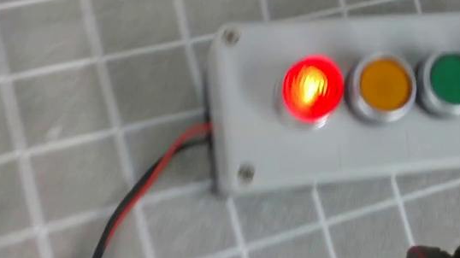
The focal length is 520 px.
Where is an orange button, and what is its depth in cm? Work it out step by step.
Pixel: (386, 83)
Edge pixels: (360, 85), (411, 85)
Span in pixels = 411 - 360 = 51 px
Physical span ~ 2.2 cm
Depth = focal length * physical span / span in pixels = 520 * 2.2 / 51 = 22.4 cm
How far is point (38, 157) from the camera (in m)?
0.260
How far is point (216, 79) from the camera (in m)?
0.217
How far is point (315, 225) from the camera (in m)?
0.281
